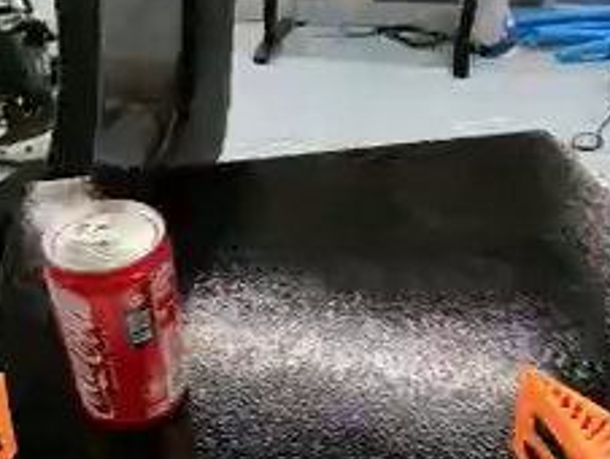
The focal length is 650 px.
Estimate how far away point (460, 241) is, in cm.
46.7
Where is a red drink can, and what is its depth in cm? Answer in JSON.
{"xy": [112, 309], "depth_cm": 28.3}
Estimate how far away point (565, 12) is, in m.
2.99
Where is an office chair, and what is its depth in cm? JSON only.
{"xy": [141, 12], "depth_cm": 65.7}
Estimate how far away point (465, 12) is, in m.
2.81
